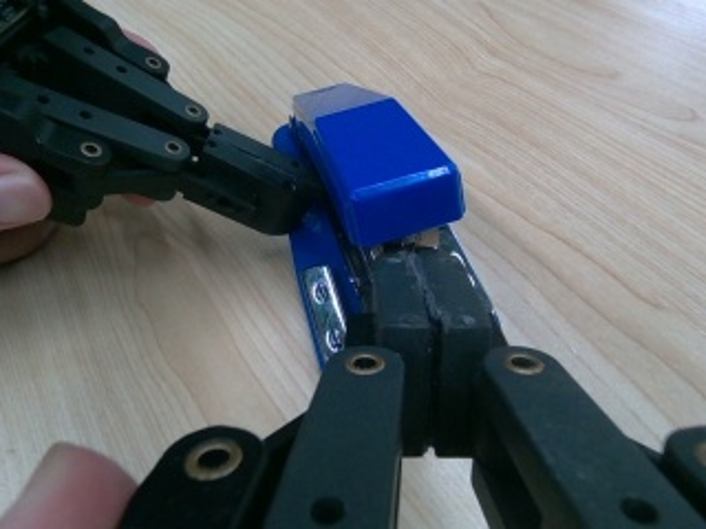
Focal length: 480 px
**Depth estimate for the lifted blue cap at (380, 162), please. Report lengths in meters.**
0.122

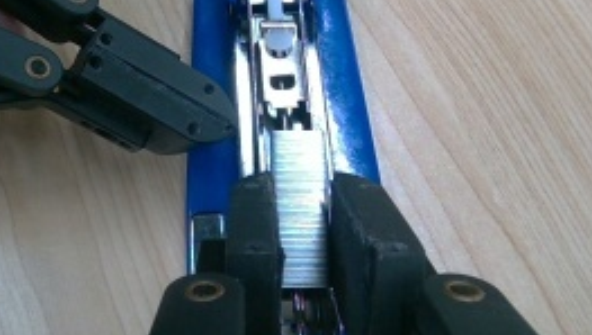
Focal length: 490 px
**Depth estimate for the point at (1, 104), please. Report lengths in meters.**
0.100

